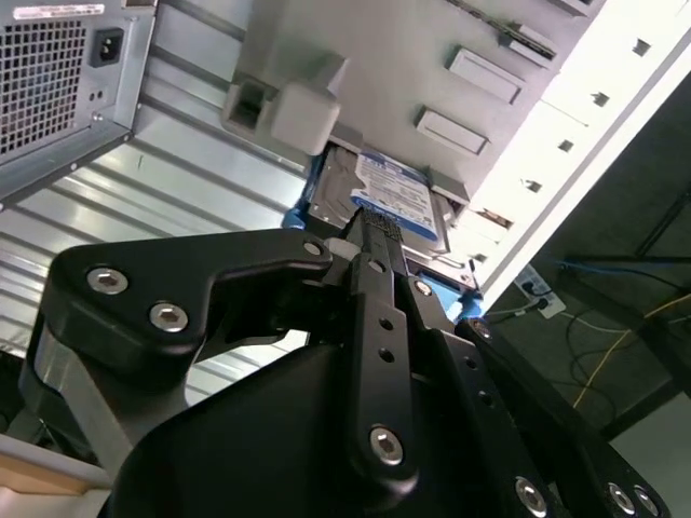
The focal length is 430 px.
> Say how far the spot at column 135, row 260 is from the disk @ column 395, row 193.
About 0.225 metres
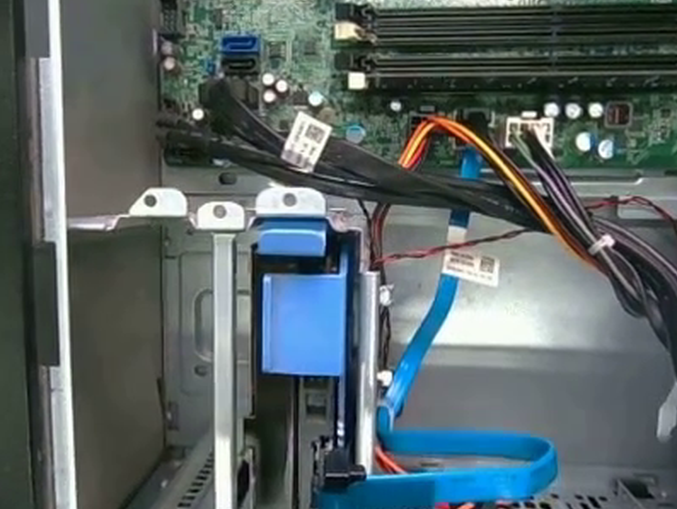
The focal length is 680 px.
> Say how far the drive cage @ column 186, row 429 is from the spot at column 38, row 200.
About 0.201 metres
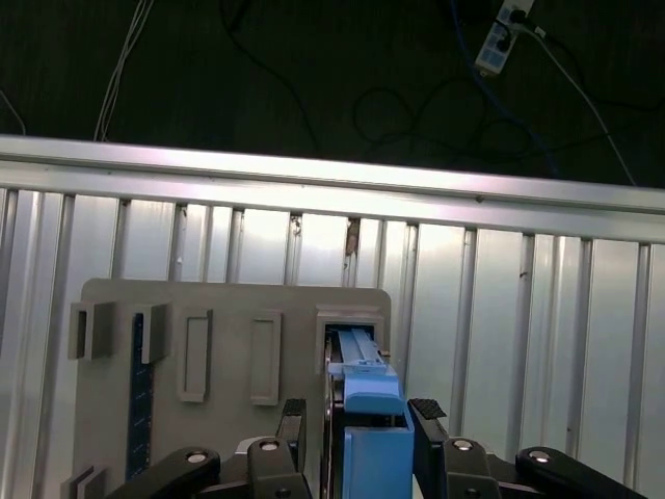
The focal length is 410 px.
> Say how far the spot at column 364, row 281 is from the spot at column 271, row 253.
About 0.066 metres
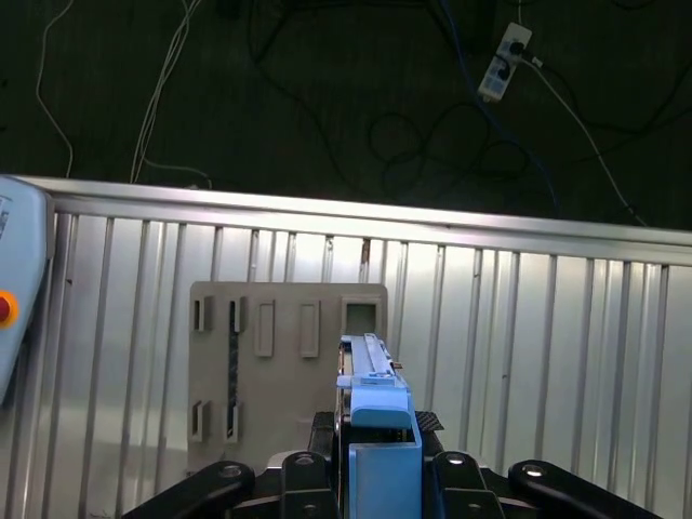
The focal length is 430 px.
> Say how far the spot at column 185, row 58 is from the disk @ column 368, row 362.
About 1.432 metres
